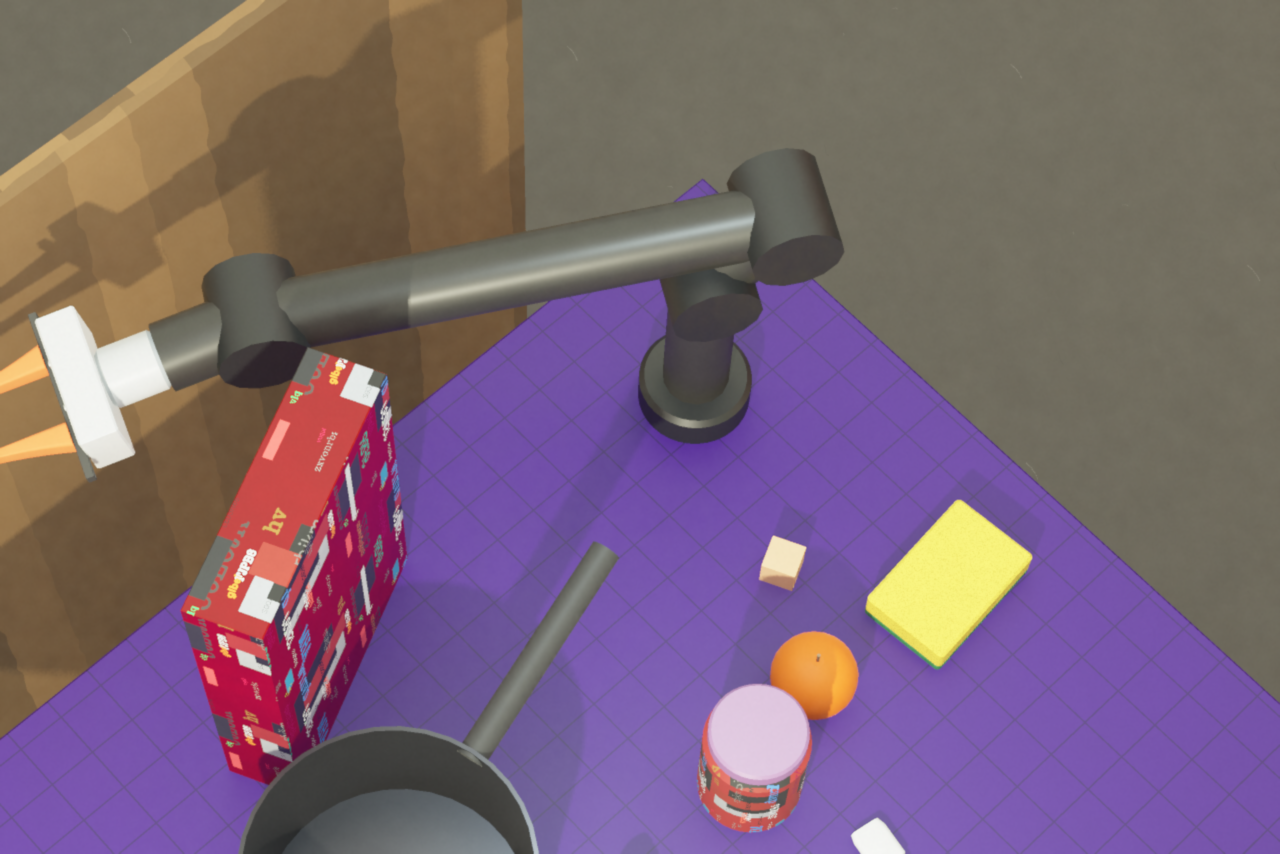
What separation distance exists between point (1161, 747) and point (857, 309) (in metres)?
1.039

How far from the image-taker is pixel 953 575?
202.7 centimetres

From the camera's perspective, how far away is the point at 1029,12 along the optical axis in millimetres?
3147

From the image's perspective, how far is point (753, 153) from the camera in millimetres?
3050

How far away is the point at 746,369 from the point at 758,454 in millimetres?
66

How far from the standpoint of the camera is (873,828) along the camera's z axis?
6.420 ft

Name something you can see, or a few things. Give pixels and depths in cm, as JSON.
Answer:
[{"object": "block", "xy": [782, 563], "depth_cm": 202.9}, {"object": "box", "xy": [300, 568], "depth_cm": 173.6}]

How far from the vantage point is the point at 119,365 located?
6.204 feet

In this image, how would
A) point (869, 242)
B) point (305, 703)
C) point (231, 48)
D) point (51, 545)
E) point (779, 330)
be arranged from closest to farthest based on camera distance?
1. point (305, 703)
2. point (231, 48)
3. point (779, 330)
4. point (51, 545)
5. point (869, 242)

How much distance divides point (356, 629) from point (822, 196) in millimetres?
449

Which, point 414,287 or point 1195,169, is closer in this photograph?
point 414,287

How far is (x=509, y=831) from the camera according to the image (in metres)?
1.922

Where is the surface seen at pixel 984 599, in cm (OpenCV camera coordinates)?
(25.2, 12.6, 201.9)

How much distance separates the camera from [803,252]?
74.11 inches

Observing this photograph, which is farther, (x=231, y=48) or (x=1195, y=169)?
(x=1195, y=169)

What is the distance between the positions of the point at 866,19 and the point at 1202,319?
1.702ft

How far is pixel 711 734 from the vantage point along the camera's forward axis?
1.878m

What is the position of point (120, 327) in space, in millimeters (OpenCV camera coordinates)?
(-410, -79, 2177)
